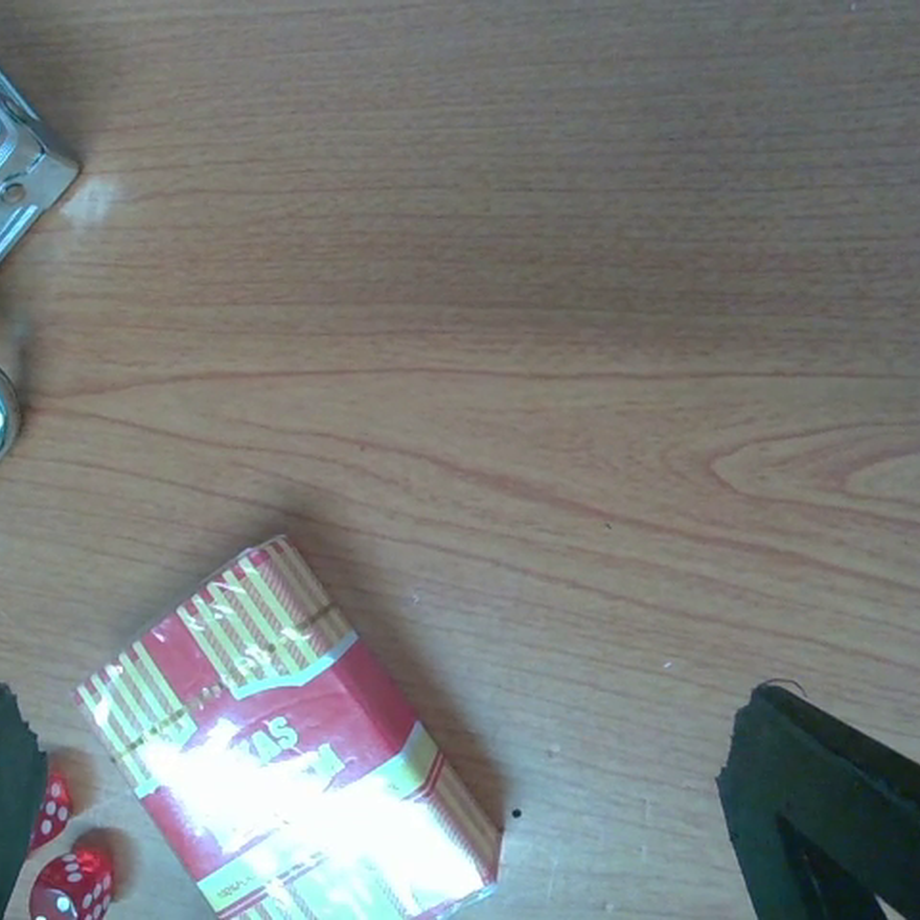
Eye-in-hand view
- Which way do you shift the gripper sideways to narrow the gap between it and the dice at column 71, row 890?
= left
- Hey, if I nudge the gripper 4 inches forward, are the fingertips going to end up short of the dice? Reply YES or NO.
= NO
